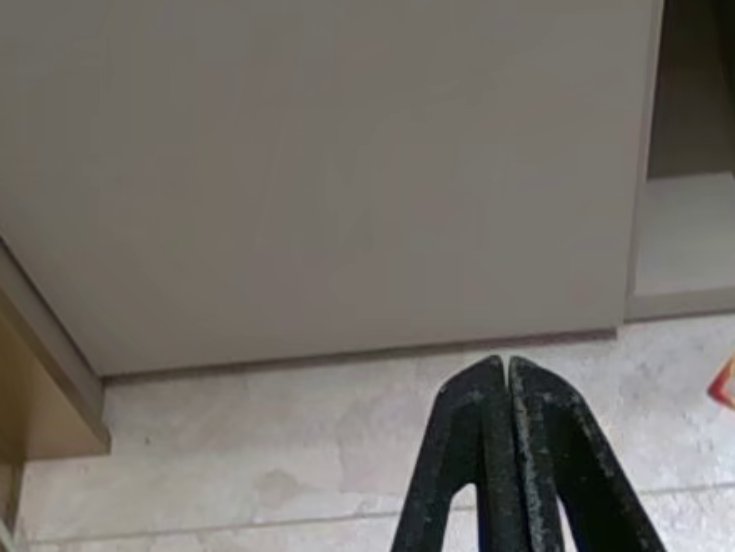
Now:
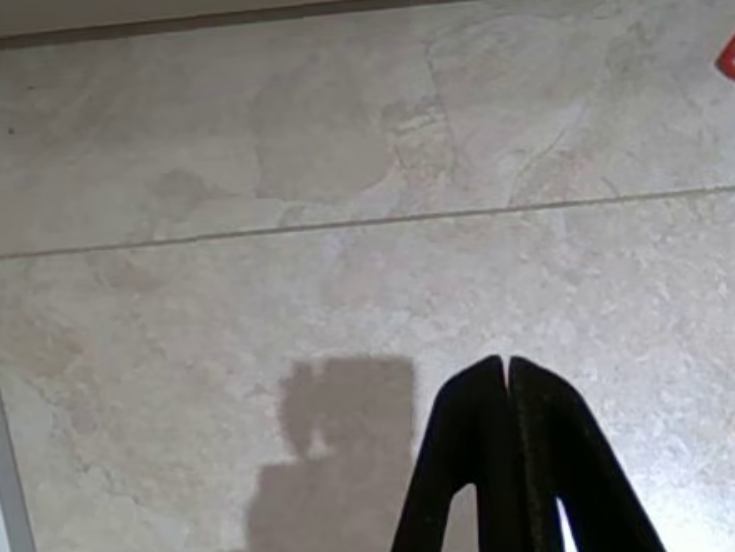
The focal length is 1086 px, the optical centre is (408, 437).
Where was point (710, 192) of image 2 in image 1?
[709, 487]
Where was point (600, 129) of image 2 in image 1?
[616, 440]
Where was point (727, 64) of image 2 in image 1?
[716, 392]
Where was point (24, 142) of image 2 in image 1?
[157, 449]
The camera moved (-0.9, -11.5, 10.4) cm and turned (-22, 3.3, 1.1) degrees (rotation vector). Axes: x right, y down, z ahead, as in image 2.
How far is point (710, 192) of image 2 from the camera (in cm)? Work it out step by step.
In image 1: (709, 487)
Lens distortion: small
Corrected for the turn = (709, 487) rotated by (22, -3.3, -1.1) degrees = (654, 52)
Shift in y = 52 - 192 = -140 px
Pixels from centre = 52 - 437 = -385 px
Depth = (focal length × move down - pixels from centre × move ahead) / shift = (1086 × (-11.5) - (-385) × 10.4) / (-140) = (-12489 - (-4004)) / (-140) = -8485 / (-140) = 60.6 cm
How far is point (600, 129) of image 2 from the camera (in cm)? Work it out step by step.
In image 1: (616, 440)
Lens distortion: small
Corrected for the turn = (616, 440) rotated by (22, -3.3, -1.1) degrees = (560, 0)
Shift in y = 0 - 129 = -129 px
Pixels from centre = 0 - 437 = -437 px
Depth = (focal length × move down - pixels from centre × move ahead) / shift = (1086 × (-11.5) - (-437) × 10.4) / (-129) = (-12489 - (-4544.8)) / (-129) = -7944.2 / (-129) = 61.6 cm
